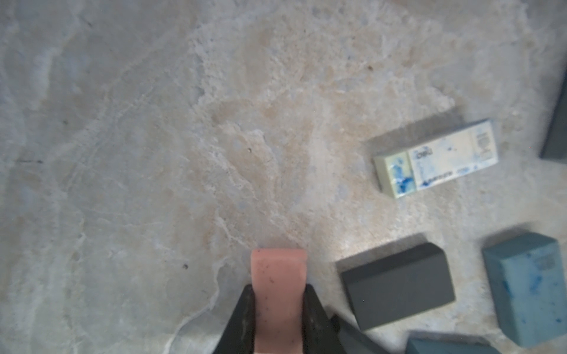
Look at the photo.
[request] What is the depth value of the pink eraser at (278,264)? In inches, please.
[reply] 3.4 inches.
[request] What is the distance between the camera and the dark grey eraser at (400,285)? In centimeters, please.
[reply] 8.7 centimeters.
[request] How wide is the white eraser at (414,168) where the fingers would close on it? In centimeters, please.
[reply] 1.7 centimeters.
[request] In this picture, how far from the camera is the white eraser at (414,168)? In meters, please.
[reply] 0.078 meters.
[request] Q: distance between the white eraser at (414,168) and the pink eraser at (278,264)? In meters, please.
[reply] 0.066 meters.
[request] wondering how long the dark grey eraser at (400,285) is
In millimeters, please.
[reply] 45 millimeters.
